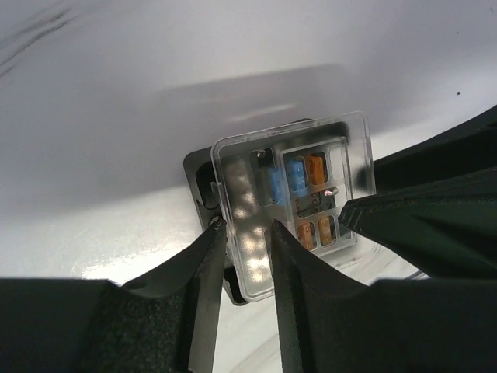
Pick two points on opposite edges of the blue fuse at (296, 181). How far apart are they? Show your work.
Physical size ≈ 1.9 cm
Edges: (294, 160), (299, 196)
Size in the image = √((299 - 294)² + (196 - 160)²) = 36 px
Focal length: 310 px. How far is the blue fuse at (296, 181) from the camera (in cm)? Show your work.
Distance = focal length × physical size / size in the image = 310 × 1.9 / 36 = 16.4 cm
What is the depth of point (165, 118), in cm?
15.9
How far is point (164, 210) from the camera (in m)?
0.172
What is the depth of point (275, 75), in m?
0.175
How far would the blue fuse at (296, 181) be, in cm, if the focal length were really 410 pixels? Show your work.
Distance = focal length × physical size / size in the image = 410 × 1.9 / 36 = 21.6 cm
